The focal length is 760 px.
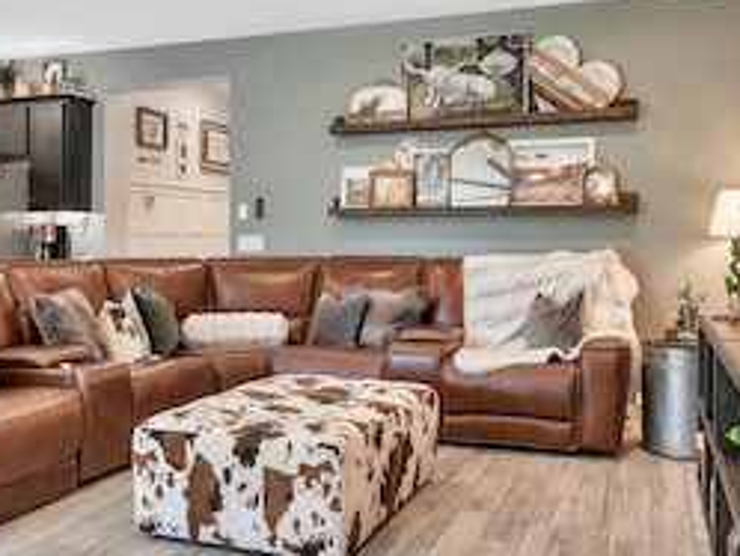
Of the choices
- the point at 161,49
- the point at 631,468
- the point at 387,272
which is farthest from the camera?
the point at 161,49

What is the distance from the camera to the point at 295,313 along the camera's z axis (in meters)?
5.01

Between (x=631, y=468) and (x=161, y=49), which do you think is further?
(x=161, y=49)

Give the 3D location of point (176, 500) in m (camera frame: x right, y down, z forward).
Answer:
(-0.67, 0.77, 2.70)

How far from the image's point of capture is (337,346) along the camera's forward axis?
456cm

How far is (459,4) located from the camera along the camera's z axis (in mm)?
4866

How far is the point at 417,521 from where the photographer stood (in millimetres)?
2909

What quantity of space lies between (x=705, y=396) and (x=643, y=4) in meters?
2.85

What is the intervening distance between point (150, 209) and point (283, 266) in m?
2.20

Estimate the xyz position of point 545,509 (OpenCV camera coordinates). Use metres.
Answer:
(0.70, 0.91, 3.02)

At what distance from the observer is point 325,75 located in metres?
5.51

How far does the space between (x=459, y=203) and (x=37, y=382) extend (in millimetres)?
2862

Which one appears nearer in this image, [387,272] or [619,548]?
[619,548]

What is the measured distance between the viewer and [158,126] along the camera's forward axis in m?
6.89

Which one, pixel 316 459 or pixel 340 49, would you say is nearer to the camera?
pixel 316 459

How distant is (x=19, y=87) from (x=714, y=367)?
577 cm

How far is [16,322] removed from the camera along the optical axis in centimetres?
383

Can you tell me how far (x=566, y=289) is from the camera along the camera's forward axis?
14.0ft

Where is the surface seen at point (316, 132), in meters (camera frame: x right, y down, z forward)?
(-0.38, -1.09, 5.57)

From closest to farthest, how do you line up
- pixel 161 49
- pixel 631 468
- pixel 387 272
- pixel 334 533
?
pixel 334 533 → pixel 631 468 → pixel 387 272 → pixel 161 49

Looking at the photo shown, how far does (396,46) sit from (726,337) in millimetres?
3610

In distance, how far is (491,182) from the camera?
16.5ft

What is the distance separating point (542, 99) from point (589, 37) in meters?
0.49
